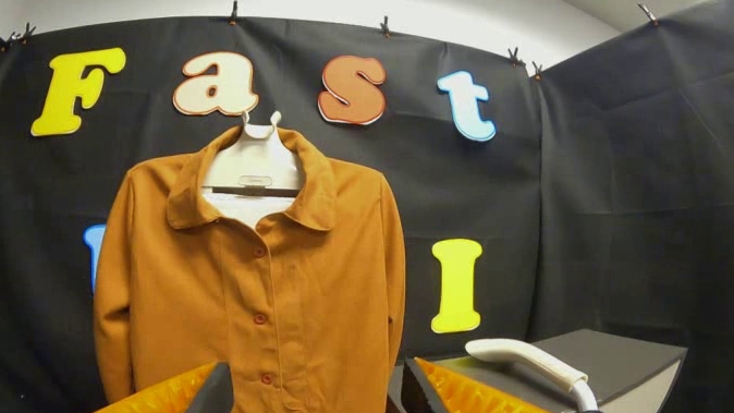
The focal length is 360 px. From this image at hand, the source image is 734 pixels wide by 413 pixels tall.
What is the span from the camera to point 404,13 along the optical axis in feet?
5.412

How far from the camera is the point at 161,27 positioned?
0.846 meters

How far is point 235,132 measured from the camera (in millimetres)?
493

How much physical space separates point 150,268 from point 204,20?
37.95 inches

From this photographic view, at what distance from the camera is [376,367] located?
41.8 centimetres

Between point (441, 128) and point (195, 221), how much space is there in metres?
0.847

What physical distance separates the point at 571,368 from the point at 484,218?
721mm

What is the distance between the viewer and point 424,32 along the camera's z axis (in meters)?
1.160

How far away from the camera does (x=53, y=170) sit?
66.3 centimetres

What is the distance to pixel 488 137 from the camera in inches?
43.17

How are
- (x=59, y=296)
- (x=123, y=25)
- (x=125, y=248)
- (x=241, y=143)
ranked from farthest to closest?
1. (x=123, y=25)
2. (x=59, y=296)
3. (x=241, y=143)
4. (x=125, y=248)

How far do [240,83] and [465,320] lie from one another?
40.16 inches

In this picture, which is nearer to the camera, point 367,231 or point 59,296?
point 367,231

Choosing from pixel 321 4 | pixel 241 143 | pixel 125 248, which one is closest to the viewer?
pixel 125 248

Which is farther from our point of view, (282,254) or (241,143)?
(241,143)

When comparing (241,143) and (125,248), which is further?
(241,143)

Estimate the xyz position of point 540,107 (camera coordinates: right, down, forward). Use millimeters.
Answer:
(684, -437, 1221)

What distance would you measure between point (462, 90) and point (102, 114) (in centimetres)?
110.1

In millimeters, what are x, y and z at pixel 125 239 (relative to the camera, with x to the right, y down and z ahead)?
(-315, 48, 390)

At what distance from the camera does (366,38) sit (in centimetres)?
105.7

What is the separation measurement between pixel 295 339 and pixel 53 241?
732mm

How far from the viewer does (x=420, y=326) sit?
94.4 cm

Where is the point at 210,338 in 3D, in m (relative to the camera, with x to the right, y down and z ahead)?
(-0.193, 0.191, 0.389)
